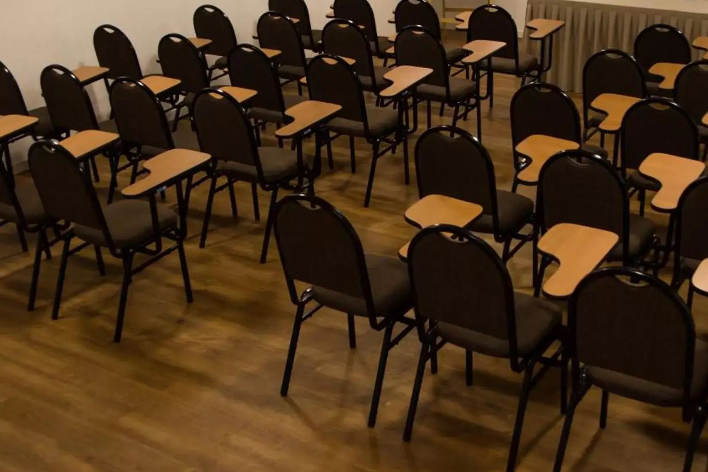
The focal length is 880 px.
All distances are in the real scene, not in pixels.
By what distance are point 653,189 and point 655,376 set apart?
76.4 inches

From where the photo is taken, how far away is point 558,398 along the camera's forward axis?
15.0ft

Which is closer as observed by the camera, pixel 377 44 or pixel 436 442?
pixel 436 442

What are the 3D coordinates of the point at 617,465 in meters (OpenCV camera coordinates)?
(1.23, 1.07, 4.12)

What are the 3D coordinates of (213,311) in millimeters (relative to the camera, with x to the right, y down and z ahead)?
(-867, 462, 5549)

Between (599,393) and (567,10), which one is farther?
(567,10)

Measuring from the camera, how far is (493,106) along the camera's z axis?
9.06 meters

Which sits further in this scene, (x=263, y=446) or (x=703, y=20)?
(x=703, y=20)

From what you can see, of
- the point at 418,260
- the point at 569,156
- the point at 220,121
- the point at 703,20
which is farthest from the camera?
the point at 703,20

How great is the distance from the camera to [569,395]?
4.61 meters

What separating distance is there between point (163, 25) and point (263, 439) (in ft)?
19.0

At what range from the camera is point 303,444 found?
4.37 metres

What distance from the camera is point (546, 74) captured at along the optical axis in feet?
31.5

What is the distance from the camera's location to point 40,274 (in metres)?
6.09

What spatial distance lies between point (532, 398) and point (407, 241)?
6.30ft

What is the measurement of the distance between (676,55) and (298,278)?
452 cm

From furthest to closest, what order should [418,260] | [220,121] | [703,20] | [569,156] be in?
[703,20] → [220,121] → [569,156] → [418,260]

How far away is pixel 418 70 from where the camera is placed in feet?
23.0

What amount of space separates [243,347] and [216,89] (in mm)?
1796

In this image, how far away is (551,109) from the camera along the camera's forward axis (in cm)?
579

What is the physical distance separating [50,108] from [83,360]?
2.67m

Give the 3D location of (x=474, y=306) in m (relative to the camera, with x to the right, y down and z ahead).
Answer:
(0.54, 0.31, 3.92)

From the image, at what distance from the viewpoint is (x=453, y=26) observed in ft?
40.0
